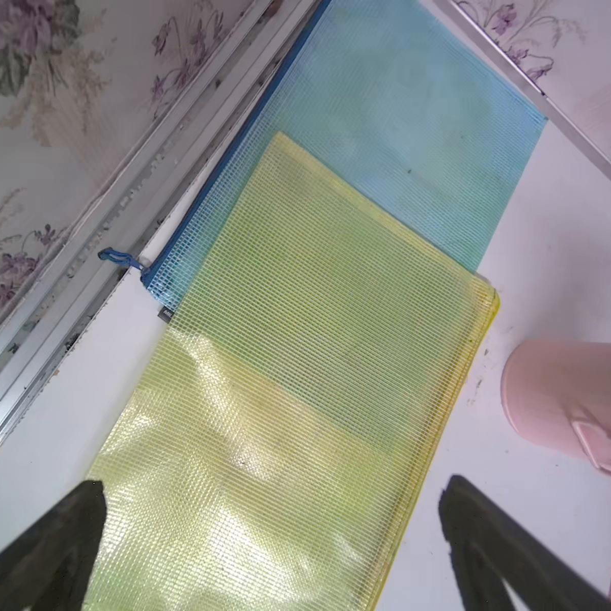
Question: How far must the arm move sideways so the gripper is aligned with the pink pen cup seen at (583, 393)? I need it in cm. No need to be exact. Number only. Use signs: + is right.
Answer: 23

Question: i need the depth for the pink pen cup
I need it in cm. No need to be exact. Number only.
Answer: 25

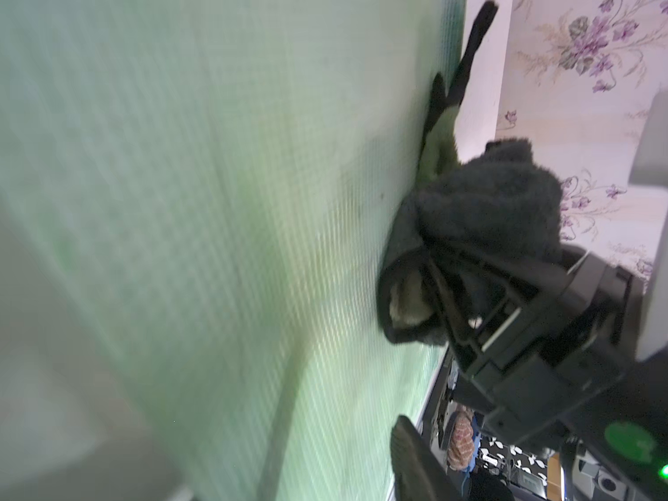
Question: How far must the arm move sideways so the gripper is aligned with the dark grey cloth seen at (488, 206)? I need it in cm. No need to be exact. Number only. Positive means right.
Answer: 7

Question: i need the depth for the dark grey cloth seen at (488, 206)
I need it in cm. No need to be exact. Number only.
Answer: 14

